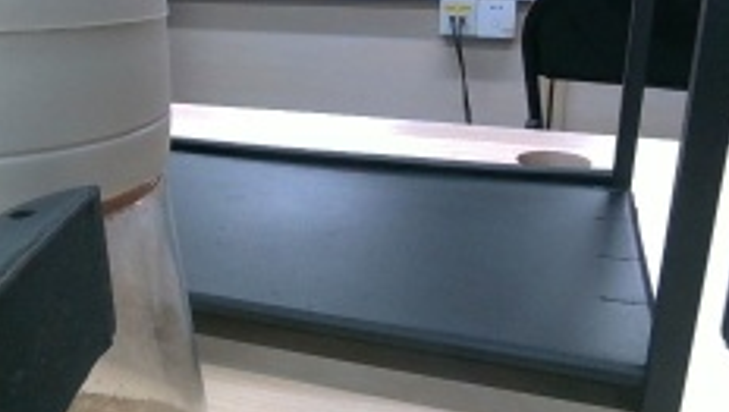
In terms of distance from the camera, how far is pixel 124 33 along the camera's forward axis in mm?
120

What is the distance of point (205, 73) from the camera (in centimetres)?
182.2

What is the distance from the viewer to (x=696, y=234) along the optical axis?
0.708 feet

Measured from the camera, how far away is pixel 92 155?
0.121 metres

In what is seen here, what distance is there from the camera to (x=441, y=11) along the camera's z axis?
1.579 metres

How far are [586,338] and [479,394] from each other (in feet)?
0.164

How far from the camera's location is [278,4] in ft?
5.566

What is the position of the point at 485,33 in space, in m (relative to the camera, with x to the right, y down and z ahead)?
(0.280, -0.401, 1.568)

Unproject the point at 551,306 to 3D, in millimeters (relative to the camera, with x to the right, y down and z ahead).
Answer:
(83, 44, 306)

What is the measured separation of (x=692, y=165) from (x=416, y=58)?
58.28 inches

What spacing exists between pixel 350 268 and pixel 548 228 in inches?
4.85

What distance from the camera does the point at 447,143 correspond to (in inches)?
24.16

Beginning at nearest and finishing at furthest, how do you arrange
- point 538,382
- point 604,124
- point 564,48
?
point 538,382 → point 564,48 → point 604,124

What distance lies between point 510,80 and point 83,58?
1.562m

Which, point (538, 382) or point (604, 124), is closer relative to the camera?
point (538, 382)

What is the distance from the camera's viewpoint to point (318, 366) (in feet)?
0.954

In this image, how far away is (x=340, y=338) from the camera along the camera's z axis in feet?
0.953

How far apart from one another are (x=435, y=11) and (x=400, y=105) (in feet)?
0.809

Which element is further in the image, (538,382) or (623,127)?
(623,127)

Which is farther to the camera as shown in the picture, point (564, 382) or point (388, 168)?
point (388, 168)

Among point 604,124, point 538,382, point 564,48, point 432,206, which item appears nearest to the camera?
point 538,382

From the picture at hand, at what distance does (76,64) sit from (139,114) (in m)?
0.017

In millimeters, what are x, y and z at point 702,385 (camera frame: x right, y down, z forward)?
(136, 72, 281)
